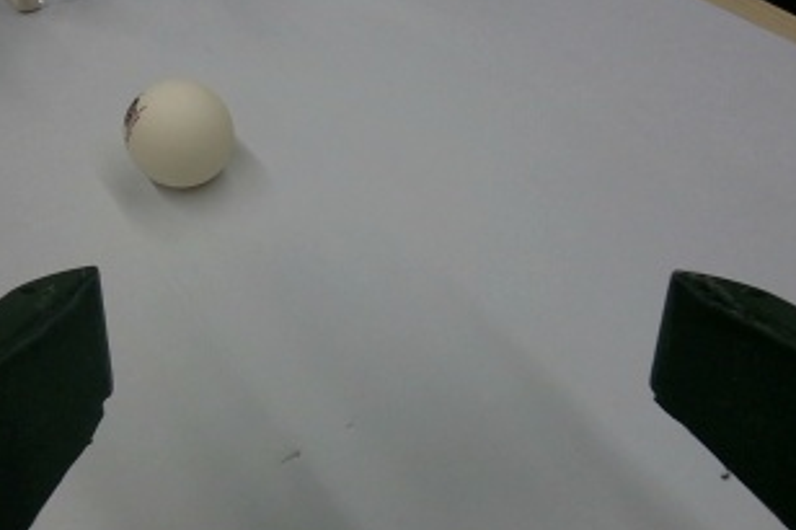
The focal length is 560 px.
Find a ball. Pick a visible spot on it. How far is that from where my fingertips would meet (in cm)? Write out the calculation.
Where the fingertips would meet: at (376, 285), depth ≈ 11.2 cm
Ball: at (179, 133), depth ≈ 19.3 cm
Forward = object depth − fingertip depth = 19.3 − 11.2 = 8.1 cm
Right of the fingertips ≈ -6.1 cm
Down from the fingertips ≈ -4.8 cm
Distance = √(forward² + right² + down²) = √(8.1² + (-6.1)² + (-4.8)²) = 11.2 cm
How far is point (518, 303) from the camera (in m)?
0.20
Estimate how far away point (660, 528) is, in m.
0.15
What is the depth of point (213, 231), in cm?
20.7
